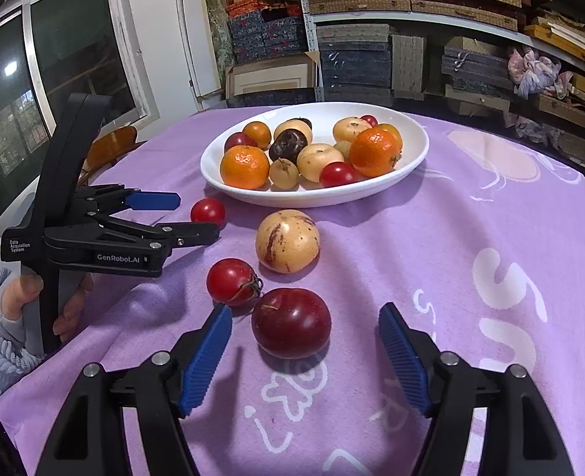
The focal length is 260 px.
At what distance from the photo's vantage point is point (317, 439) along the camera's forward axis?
99mm

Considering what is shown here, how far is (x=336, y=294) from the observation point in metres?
0.16

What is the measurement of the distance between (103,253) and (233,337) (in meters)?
0.10

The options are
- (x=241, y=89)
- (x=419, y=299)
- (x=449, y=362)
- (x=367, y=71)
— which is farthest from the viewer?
(x=241, y=89)

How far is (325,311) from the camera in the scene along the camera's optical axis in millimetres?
124

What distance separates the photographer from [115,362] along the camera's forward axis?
0.14 metres

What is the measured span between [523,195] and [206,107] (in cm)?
174.3

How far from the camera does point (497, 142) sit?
29.3cm

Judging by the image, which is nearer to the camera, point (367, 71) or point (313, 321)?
point (313, 321)

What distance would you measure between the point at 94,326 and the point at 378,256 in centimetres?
24.1

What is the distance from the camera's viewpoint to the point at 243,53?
1403mm

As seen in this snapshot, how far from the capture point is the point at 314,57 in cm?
113.0

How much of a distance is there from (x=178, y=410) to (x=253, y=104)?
0.69 m

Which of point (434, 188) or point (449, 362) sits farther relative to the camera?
point (434, 188)

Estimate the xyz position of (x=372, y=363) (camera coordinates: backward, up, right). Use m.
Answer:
(-0.124, -0.068, 0.043)

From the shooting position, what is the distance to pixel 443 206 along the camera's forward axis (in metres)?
0.20

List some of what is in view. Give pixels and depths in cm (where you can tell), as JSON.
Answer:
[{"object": "red tomato", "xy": [208, 210], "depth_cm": 21.5}, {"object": "white plate", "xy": [413, 151]}, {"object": "wooden chair", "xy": [108, 146], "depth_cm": 86.9}, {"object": "tan melon-like fruit", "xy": [288, 241], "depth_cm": 16.5}, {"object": "dark red plum", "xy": [292, 323], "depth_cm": 11.5}]

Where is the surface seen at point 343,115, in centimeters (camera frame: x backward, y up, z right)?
(-35.0, 18.4, 7.4)
